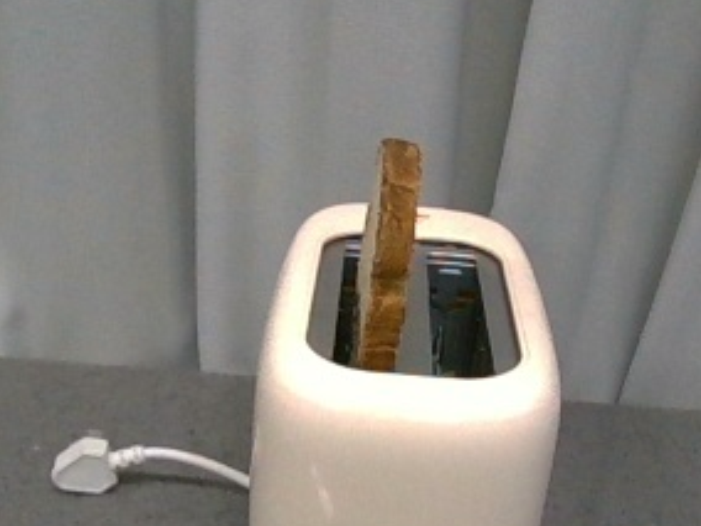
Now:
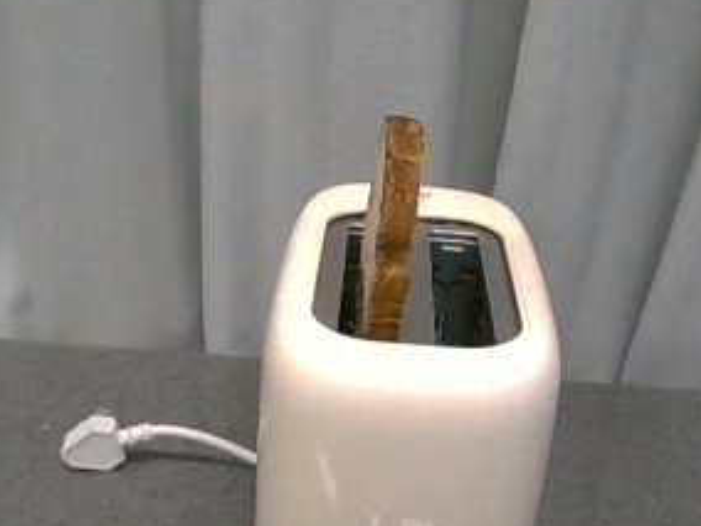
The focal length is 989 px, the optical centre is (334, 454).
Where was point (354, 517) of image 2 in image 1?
out of view
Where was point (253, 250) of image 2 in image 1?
[248, 267]
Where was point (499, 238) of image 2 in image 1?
[498, 261]
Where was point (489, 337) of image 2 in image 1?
[488, 364]
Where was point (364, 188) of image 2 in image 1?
[360, 210]
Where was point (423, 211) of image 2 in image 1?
[420, 233]
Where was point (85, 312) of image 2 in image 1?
[77, 328]
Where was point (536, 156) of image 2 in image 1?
[536, 175]
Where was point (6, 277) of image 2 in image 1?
out of view
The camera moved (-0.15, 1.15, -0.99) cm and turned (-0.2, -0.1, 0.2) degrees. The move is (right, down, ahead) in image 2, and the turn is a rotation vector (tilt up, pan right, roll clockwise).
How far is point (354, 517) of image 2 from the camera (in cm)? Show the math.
In image 1: out of view, so can't triangulate
Depth: about 42.9 cm
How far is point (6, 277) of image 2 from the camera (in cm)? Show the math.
In image 1: out of view, so can't triangulate
Depth: about 73.5 cm
